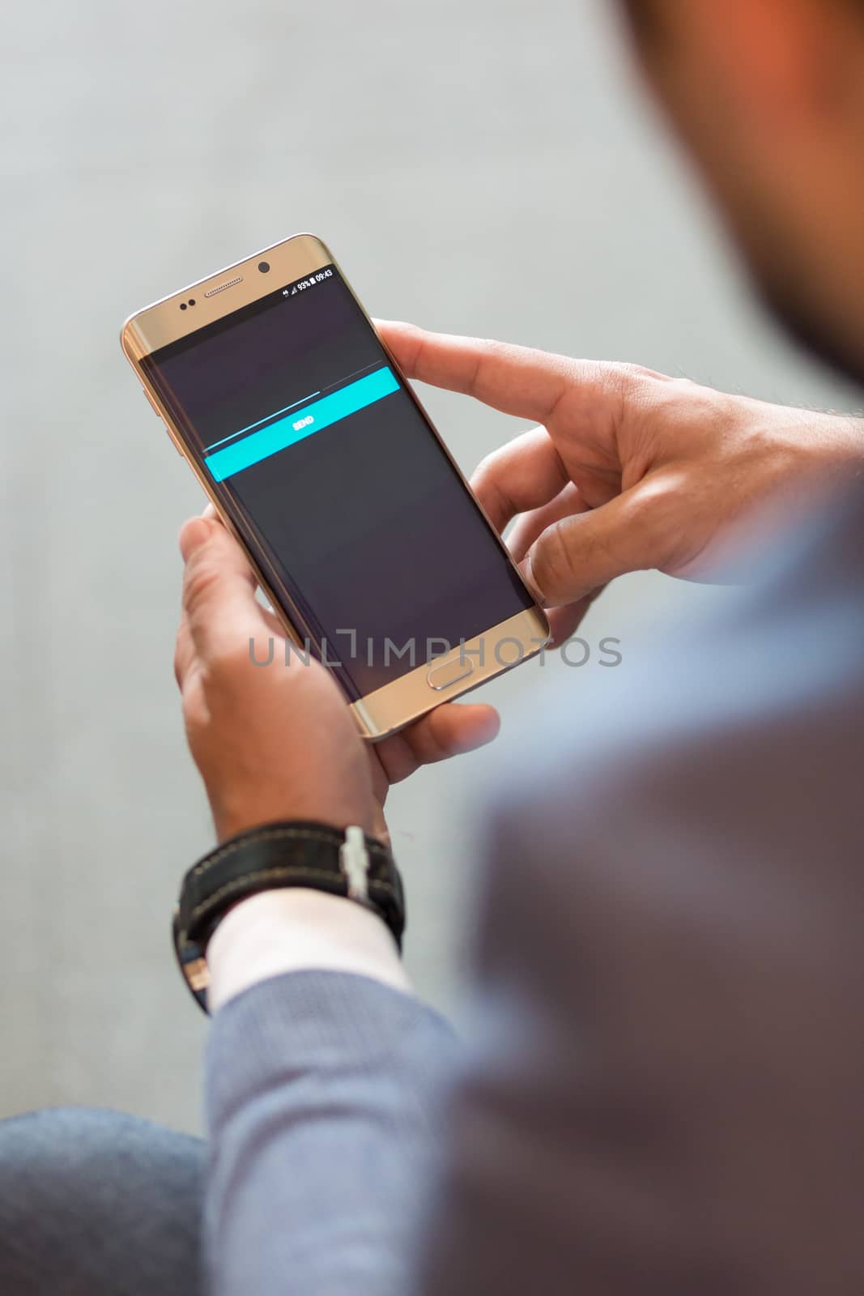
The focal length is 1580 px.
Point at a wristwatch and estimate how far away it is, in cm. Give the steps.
Position in the image: (278, 871)
Opposite edges: (174, 913), (389, 853)
Size in the image = sqrt((389 - 174)**2 + (913 - 853)**2) = 223 px
True size ~ 5.8 cm
Distance = focal length * true size / size in the image = 1580 * 5.8 / 223 = 41.1 cm
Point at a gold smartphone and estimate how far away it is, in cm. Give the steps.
Position in the image: (334, 483)
Opposite edges: (206, 282), (466, 690)
Size in the image = sqrt((466 - 206)**2 + (690 - 282)**2) = 484 px
True size ~ 15.8 cm
Distance = focal length * true size / size in the image = 1580 * 15.8 / 484 = 51.6 cm
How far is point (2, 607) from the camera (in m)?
0.69
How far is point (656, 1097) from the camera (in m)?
0.33
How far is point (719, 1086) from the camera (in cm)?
32.3
